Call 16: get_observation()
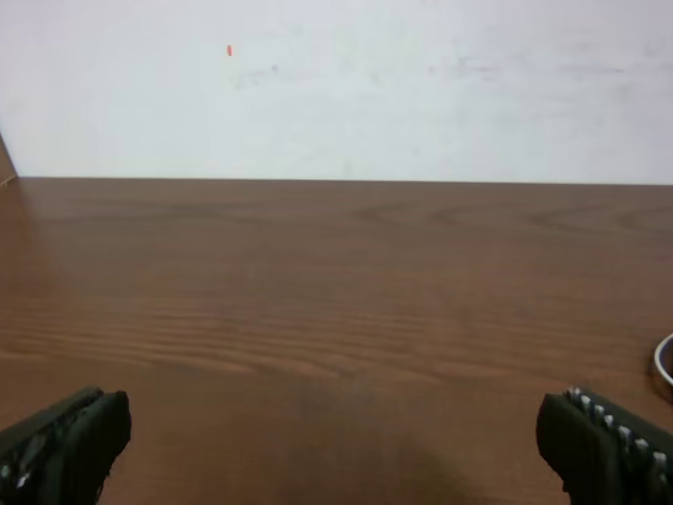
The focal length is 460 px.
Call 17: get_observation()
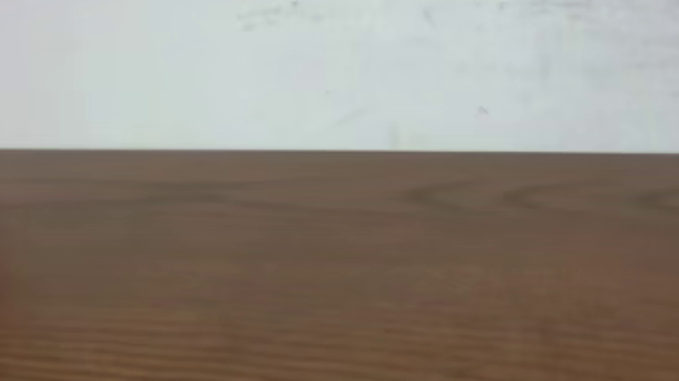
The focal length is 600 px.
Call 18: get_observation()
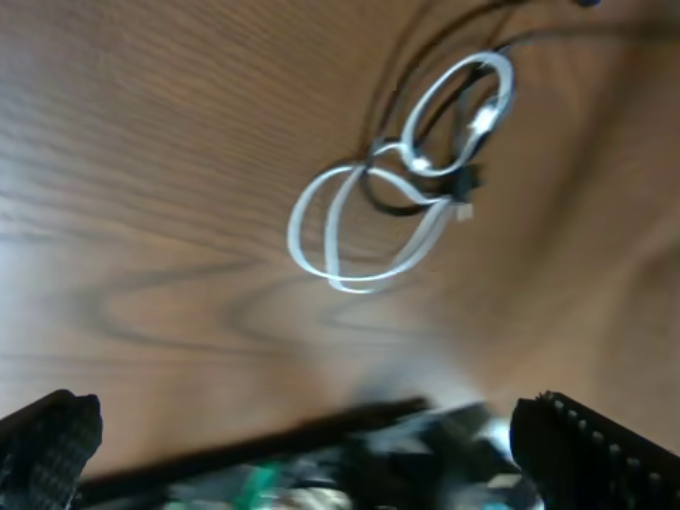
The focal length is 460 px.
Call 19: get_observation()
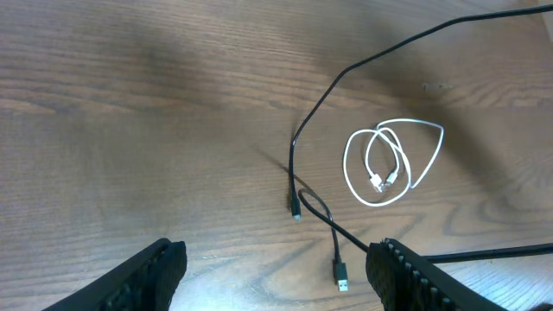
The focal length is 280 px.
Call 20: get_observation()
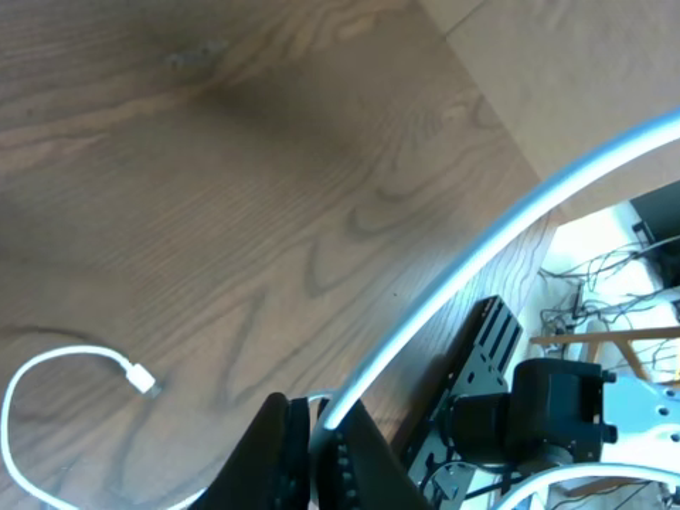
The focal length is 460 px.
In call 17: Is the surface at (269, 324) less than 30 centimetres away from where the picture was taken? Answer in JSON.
{"estimate": false}
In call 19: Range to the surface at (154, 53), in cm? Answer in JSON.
{"estimate_cm": 34.1}
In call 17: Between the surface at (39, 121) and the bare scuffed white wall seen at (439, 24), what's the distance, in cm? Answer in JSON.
{"estimate_cm": 43.4}
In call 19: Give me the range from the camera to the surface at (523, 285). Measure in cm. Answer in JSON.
{"estimate_cm": 49.9}
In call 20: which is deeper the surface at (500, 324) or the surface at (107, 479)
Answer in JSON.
{"estimate": "surface at (500, 324)"}
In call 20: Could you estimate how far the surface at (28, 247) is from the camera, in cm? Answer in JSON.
{"estimate_cm": 30.2}
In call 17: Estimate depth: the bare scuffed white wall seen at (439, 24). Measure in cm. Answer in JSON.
{"estimate_cm": 56.4}
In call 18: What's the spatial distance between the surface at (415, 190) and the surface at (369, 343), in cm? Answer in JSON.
{"estimate_cm": 18.1}
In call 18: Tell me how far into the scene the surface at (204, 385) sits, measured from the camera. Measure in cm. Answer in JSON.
{"estimate_cm": 32.7}
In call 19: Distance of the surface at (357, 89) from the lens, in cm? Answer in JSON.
{"estimate_cm": 45.1}
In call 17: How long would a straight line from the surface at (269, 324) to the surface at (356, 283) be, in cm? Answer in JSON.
{"estimate_cm": 6.9}
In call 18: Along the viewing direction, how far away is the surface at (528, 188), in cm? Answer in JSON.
{"estimate_cm": 44.4}
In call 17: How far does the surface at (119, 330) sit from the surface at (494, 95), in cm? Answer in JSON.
{"estimate_cm": 39.4}
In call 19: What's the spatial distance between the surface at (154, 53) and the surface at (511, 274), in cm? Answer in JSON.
{"estimate_cm": 67.5}
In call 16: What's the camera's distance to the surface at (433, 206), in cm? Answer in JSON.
{"estimate_cm": 54.7}
